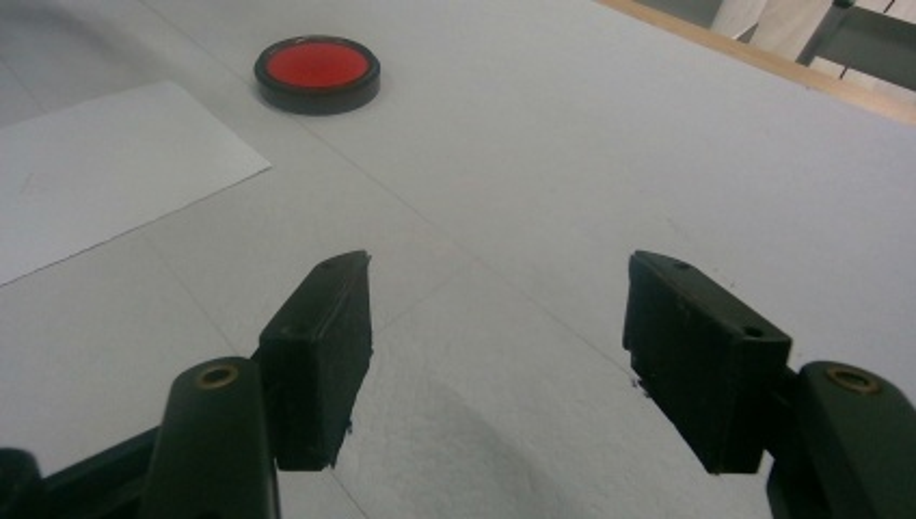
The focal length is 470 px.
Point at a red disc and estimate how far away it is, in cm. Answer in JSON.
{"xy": [316, 63], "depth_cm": 26.5}
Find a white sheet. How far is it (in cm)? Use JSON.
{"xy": [122, 156], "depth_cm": 21.5}
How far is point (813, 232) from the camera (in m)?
0.223
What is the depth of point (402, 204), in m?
0.211
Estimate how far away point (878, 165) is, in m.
0.267
